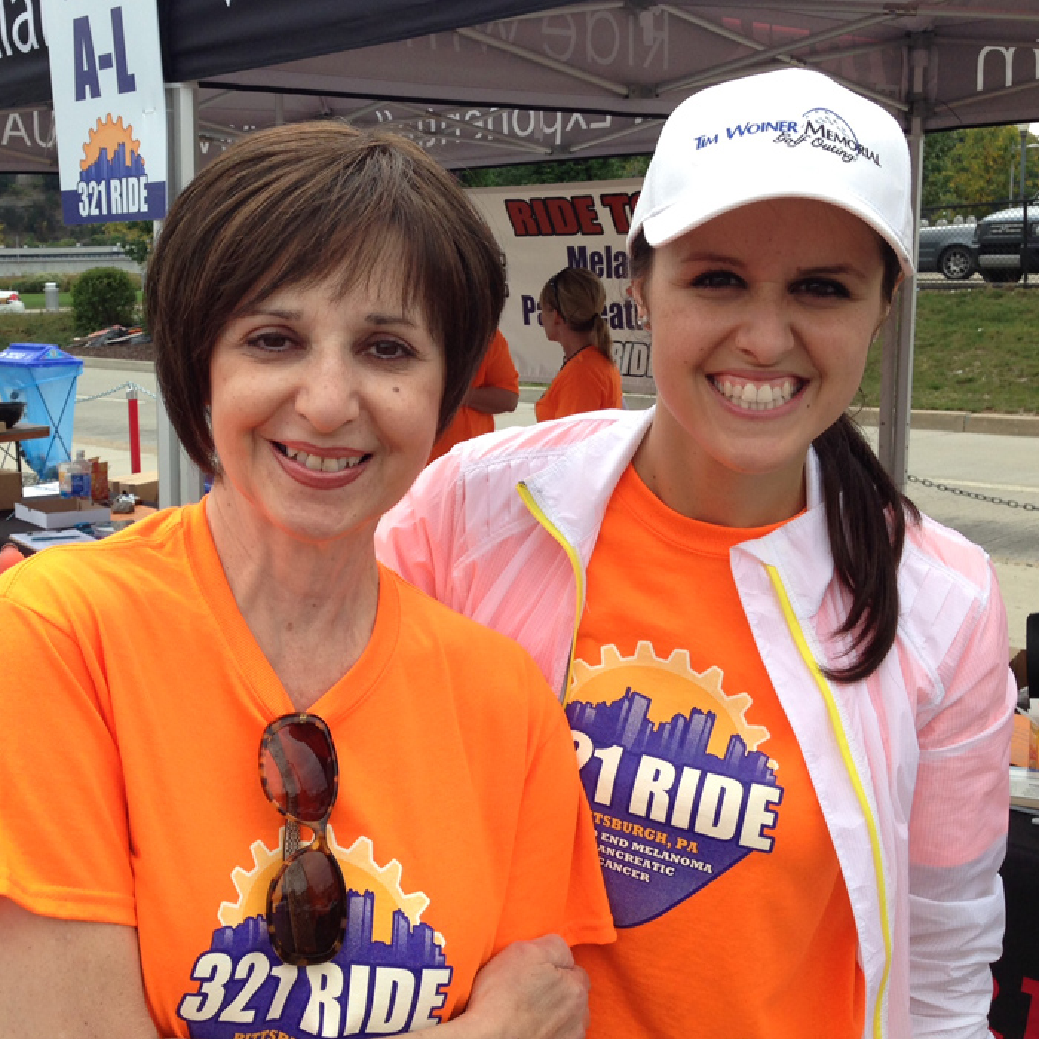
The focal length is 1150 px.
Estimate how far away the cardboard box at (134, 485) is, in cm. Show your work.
Edges: (110, 487), (158, 487)
Physical size ~ 22.4 cm
Size in the image = 158 - 110 = 48 px
Distance from the camera = focal length * physical size / size in the image = 1150 * 22.4 / 48 = 536.7 cm
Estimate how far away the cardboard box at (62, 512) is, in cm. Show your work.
Edges: (14, 515), (109, 509)
Physical size ~ 39.3 cm
Size in the image = sqrt((109 - 14)**2 + (515 - 509)**2) = 95 px
Distance from the camera = focal length * physical size / size in the image = 1150 * 39.3 / 95 = 475.7 cm
